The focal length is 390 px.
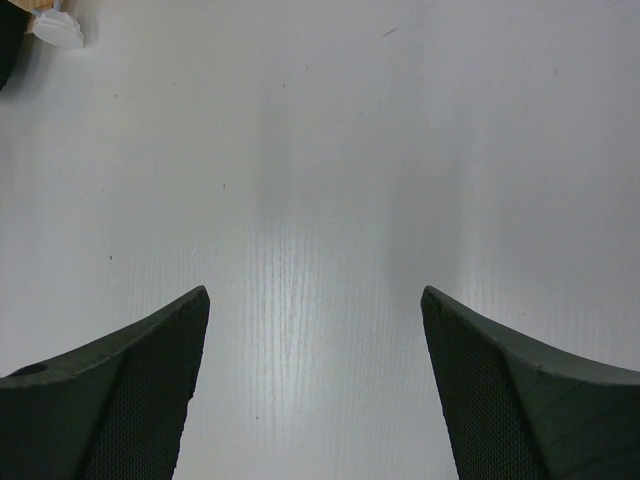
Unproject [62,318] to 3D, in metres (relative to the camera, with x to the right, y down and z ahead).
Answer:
(-0.224, 0.068, 0.340)

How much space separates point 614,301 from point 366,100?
0.202 meters

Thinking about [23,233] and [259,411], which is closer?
[259,411]

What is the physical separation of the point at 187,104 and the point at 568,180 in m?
0.279

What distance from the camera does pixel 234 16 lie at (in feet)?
0.991

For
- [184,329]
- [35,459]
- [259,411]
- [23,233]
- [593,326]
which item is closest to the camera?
[35,459]

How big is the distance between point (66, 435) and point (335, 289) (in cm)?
21.9

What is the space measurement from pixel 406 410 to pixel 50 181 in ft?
1.156

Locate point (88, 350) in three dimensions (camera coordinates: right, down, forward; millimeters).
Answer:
(-52, 25, 88)

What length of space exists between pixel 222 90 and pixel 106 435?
277 millimetres

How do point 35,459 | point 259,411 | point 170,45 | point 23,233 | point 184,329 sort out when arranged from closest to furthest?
point 35,459
point 184,329
point 259,411
point 170,45
point 23,233

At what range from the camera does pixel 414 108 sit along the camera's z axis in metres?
0.266

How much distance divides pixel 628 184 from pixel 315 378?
0.772ft

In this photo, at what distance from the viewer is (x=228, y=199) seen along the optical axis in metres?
0.300

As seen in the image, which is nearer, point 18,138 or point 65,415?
point 65,415

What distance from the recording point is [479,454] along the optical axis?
0.315ft

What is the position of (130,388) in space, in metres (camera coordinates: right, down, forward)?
(-0.042, 0.033, 0.088)

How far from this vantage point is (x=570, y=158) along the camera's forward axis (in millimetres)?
241

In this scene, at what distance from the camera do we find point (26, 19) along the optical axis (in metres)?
0.327

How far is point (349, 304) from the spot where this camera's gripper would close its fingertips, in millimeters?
130

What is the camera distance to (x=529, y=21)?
0.814 feet

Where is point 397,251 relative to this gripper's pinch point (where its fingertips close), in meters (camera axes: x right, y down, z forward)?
(0.056, -0.014, 0.118)

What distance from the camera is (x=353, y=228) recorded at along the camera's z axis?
0.902 feet

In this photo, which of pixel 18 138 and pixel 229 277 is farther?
pixel 18 138

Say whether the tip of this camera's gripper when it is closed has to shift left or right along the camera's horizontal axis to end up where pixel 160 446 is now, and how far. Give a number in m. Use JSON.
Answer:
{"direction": "left", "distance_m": 0.040}

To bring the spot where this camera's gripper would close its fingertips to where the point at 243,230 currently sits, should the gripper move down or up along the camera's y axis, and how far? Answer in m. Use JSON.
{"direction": "up", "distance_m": 0.029}

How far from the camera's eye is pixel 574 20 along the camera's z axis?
9.51 inches
